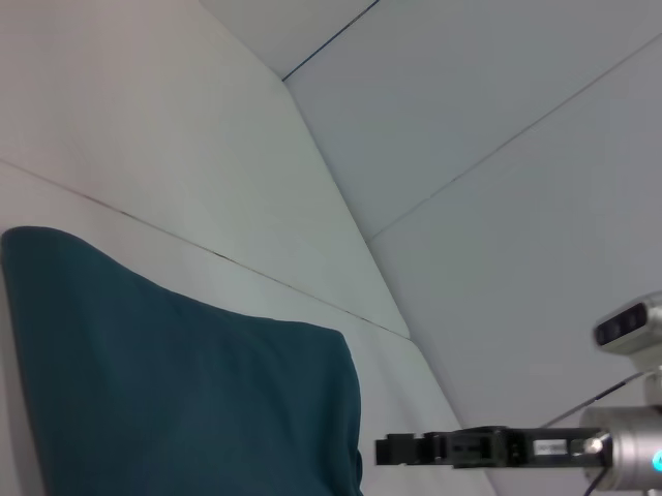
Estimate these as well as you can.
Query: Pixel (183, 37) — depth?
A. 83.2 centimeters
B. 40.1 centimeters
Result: A. 83.2 centimeters
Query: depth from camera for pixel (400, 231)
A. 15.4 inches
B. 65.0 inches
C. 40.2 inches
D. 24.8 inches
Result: C. 40.2 inches
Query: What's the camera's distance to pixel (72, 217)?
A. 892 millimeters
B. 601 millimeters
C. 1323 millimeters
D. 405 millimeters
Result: D. 405 millimeters
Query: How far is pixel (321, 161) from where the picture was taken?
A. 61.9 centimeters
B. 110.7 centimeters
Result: B. 110.7 centimeters
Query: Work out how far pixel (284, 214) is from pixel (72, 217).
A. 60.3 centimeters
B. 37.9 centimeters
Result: B. 37.9 centimeters
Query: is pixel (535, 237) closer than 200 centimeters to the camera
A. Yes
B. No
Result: A. Yes
